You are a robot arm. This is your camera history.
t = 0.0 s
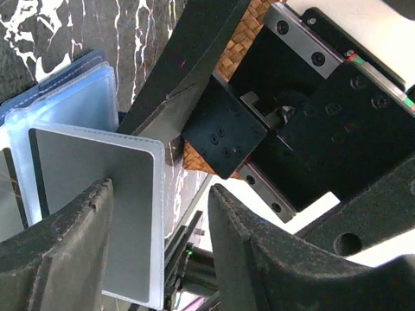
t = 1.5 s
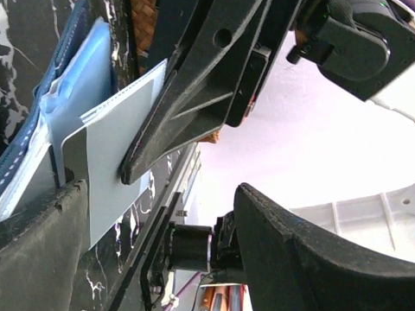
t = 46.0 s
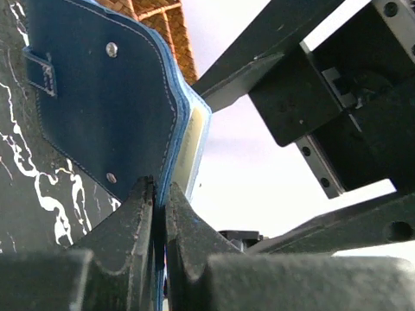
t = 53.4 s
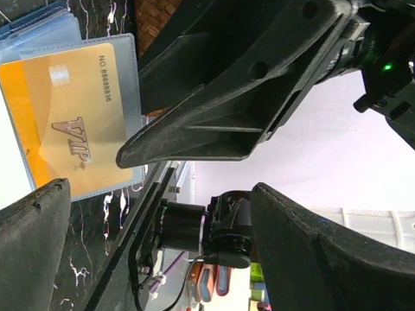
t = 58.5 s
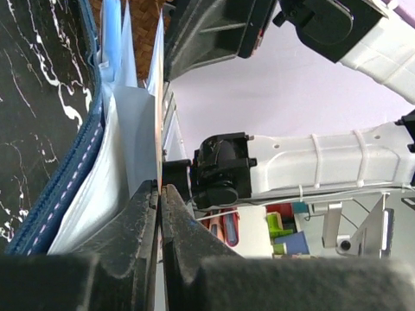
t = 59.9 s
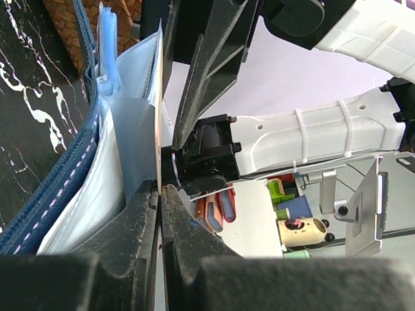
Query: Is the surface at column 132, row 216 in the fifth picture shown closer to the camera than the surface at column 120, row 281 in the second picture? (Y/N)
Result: Y
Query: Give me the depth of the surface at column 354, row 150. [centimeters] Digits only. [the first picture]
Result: 15.3
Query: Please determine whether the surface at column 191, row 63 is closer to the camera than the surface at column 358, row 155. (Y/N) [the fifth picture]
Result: Y
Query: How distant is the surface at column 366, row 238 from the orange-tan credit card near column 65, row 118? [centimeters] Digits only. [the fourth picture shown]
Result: 14.4
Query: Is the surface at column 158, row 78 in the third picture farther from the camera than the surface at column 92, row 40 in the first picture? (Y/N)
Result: N
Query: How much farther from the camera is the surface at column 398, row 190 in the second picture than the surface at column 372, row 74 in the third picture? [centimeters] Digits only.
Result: 25.2
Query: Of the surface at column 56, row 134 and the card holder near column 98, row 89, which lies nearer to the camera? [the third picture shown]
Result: card holder near column 98, row 89
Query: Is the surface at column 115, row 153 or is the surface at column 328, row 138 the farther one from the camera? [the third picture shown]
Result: surface at column 328, row 138
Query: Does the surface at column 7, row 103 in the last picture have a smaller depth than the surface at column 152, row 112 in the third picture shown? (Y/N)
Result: N
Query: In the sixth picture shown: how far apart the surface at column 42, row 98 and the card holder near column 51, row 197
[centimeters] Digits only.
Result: 25.1
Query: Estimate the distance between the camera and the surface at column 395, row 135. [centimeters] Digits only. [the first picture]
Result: 14.1
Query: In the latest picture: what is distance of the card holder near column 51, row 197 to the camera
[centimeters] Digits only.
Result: 10.5
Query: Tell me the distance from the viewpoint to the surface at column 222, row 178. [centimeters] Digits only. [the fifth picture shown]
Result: 48.1
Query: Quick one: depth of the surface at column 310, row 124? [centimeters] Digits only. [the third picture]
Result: 20.0
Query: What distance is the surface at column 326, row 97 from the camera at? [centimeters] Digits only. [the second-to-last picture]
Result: 76.9
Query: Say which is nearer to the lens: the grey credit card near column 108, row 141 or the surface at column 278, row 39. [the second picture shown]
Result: grey credit card near column 108, row 141
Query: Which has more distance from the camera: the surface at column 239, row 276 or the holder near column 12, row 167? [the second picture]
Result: surface at column 239, row 276
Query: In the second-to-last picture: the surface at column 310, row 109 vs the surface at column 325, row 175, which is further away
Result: surface at column 310, row 109
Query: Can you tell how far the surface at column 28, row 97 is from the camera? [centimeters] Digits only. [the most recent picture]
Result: 30.0
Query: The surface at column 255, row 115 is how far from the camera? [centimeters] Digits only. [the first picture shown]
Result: 18.1
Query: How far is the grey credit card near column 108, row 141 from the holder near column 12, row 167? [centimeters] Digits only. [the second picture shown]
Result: 4.5
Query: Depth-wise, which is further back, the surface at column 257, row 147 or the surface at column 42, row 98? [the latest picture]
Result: surface at column 257, row 147
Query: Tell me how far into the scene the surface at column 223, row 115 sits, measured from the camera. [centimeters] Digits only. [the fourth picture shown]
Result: 19.8
